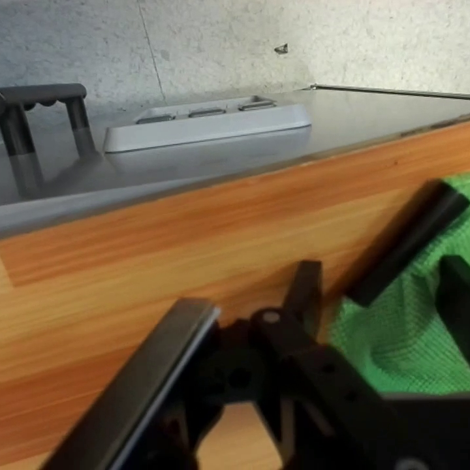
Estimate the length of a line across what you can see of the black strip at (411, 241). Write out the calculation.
True span ~ 5.1 cm
Opposite edges: (359, 303), (455, 190)
Span in pixels = sqrt((455 - 359)**2 + (303 - 190)**2) = 148 px
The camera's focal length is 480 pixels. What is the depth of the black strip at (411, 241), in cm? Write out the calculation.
Depth = focal length * true span / span in pixels = 480 * 5.1 / 148 = 16.5 cm
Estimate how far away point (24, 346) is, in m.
0.16
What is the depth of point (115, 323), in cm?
16.6
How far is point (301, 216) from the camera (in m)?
0.17
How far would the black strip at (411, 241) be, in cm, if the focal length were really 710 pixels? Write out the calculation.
Depth = focal length * true span / span in pixels = 710 * 5.1 / 148 = 24.5 cm
